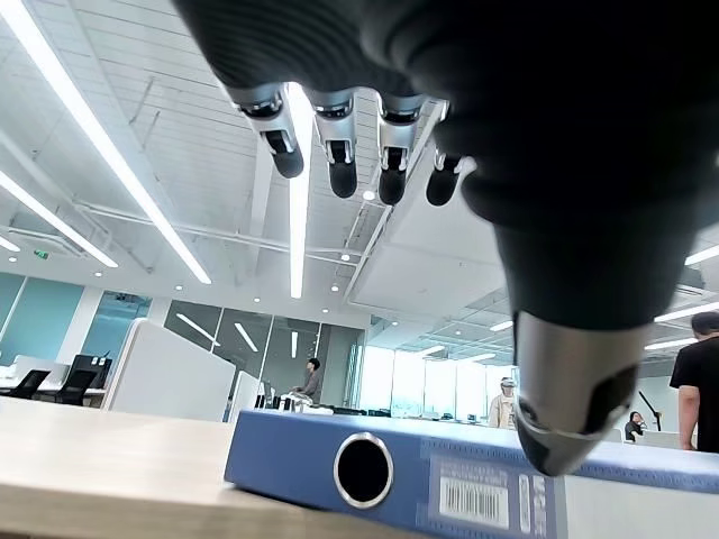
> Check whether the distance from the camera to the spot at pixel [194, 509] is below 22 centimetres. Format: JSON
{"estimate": true}
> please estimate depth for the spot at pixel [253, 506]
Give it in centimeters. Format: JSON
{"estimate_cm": 14.2}
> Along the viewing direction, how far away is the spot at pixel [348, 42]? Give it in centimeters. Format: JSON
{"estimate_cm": 7.2}
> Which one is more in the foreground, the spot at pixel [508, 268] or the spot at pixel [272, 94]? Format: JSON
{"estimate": "spot at pixel [508, 268]"}
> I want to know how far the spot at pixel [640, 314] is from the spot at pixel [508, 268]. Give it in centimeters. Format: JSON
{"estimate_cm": 2.2}
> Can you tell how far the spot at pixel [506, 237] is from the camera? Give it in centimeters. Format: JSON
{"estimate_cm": 6.3}
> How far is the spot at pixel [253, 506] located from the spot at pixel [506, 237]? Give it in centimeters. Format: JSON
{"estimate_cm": 14.4}
